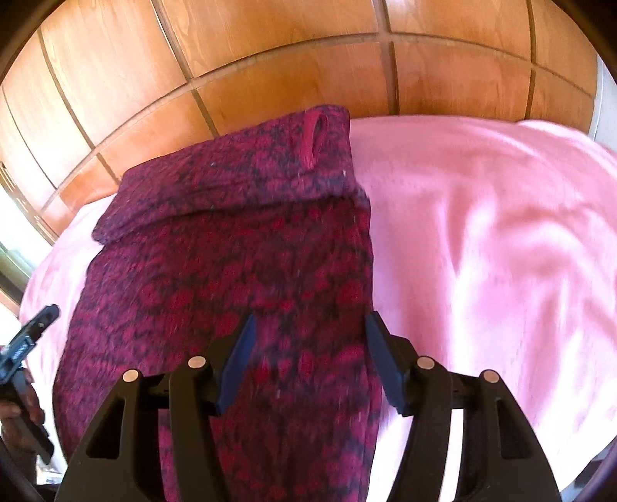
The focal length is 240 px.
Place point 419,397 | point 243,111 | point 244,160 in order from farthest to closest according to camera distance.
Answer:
1. point 243,111
2. point 244,160
3. point 419,397

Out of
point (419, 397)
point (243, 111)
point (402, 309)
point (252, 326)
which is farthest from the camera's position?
point (243, 111)

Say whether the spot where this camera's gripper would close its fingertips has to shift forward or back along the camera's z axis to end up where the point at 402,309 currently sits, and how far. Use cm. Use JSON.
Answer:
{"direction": "forward", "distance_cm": 3.1}

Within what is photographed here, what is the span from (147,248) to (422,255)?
28.6 centimetres

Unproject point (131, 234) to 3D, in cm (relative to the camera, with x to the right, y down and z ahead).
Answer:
(-24.6, -3.5, 26.3)

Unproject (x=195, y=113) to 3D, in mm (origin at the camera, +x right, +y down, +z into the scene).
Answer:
(-251, -325, 411)

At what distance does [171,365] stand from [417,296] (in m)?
0.189

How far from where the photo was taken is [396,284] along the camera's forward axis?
17.1 centimetres

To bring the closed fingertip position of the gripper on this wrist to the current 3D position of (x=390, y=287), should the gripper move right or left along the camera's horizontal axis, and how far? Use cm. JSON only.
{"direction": "right", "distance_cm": 6.1}

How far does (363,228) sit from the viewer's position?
0.175 m

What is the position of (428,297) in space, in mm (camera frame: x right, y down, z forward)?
(89, 28, 160)

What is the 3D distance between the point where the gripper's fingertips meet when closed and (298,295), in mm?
29

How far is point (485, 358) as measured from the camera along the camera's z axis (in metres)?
0.126

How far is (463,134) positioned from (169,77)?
0.569 meters

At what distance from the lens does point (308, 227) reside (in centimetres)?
18.9

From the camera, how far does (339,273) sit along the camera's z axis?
15.7cm

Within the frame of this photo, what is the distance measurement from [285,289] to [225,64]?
0.453 meters

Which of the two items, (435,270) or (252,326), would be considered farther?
(435,270)

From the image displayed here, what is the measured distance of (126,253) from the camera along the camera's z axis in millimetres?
244

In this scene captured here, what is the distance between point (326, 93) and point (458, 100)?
0.295 meters

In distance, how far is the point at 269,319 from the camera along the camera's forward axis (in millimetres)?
147

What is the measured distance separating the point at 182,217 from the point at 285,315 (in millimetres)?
182

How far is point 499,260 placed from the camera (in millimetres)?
162

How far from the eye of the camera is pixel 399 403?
0.215ft

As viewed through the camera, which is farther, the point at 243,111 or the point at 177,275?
the point at 243,111

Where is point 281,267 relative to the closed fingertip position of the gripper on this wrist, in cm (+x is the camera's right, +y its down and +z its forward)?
(-2.0, -3.1, 4.2)

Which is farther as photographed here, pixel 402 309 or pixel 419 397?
pixel 402 309
